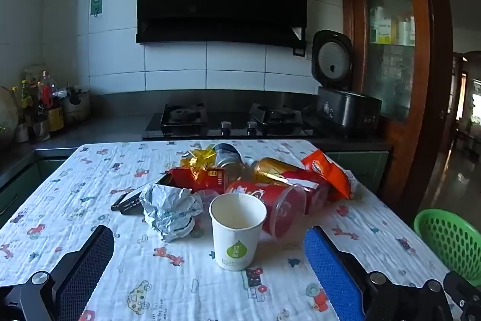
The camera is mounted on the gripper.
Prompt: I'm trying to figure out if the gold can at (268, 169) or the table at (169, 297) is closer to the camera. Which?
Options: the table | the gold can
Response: the table

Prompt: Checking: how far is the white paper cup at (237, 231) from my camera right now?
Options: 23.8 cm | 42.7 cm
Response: 23.8 cm

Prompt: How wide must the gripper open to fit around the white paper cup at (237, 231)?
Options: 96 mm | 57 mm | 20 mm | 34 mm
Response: 57 mm

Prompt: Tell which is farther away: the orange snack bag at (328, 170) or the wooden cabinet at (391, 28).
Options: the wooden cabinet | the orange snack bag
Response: the wooden cabinet

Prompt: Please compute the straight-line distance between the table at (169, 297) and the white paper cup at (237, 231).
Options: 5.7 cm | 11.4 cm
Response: 11.4 cm

